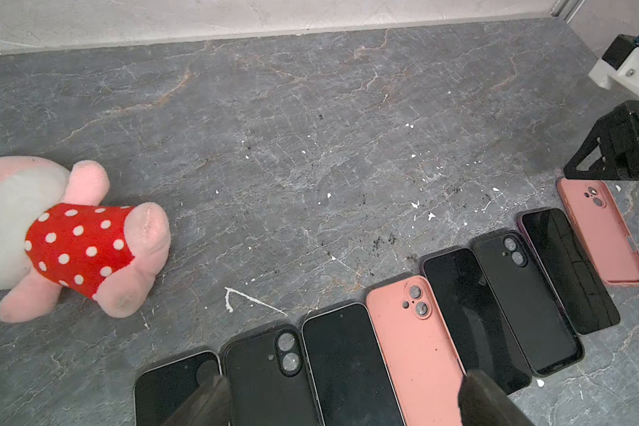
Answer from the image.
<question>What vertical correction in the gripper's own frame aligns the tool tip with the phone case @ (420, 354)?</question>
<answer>down 17.2cm</answer>
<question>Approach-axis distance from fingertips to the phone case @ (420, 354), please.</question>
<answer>approximately 16.5cm</answer>
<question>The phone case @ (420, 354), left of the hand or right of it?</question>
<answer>right</answer>
